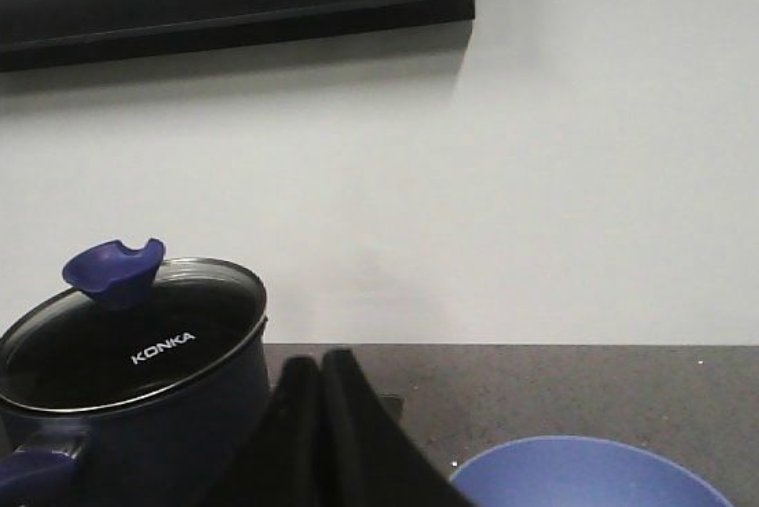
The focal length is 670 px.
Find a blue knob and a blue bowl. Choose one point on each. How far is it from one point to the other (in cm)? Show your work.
Blue knob: at (115, 269), depth ≈ 41.2 cm
Blue bowl: at (610, 503), depth ≈ 38.7 cm
Offset across the image ≈ 31.9 cm
Depth offset = 41.2 - 38.7 = 2.5 cm
Distance = √(offset across the image² + depth offset²) = √(31.9² + 2.5²) = 32.0 cm
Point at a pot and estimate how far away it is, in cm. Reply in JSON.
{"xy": [142, 432], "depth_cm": 35.6}
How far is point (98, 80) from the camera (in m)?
0.657
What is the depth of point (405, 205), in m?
0.635
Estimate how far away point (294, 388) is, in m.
0.097
